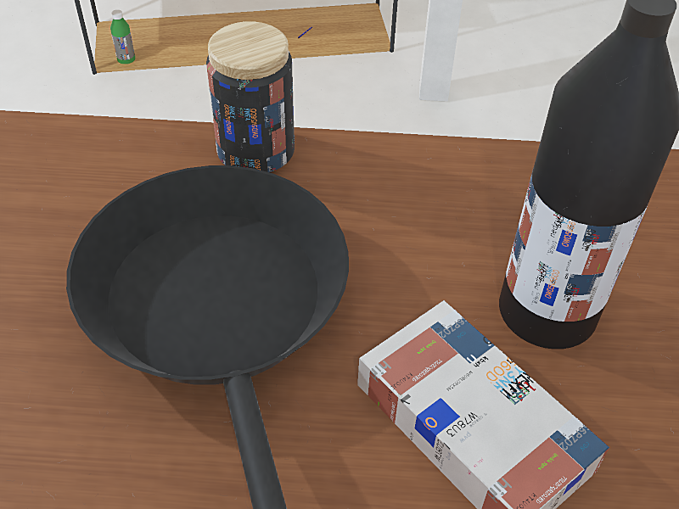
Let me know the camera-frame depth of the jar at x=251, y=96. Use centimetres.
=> 77.7 cm, roughly.
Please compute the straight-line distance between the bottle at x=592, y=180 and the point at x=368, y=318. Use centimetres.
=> Approximately 24.6 cm.
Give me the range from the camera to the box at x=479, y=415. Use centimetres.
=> I'd say 63.5 cm.
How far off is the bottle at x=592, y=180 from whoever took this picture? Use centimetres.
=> About 57.8 cm from the camera.
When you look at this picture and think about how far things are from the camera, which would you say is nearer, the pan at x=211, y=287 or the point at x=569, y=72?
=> Closer: the point at x=569, y=72
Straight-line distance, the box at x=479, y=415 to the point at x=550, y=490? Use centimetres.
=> ~7.4 cm
